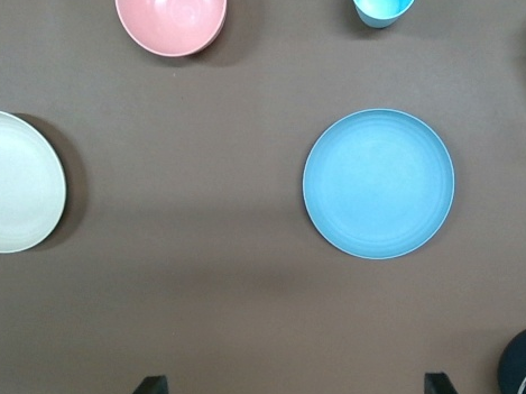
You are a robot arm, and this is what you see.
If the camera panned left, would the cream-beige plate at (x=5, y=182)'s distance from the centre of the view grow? no
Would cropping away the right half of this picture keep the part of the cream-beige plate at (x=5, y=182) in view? yes
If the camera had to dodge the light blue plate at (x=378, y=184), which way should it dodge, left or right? left
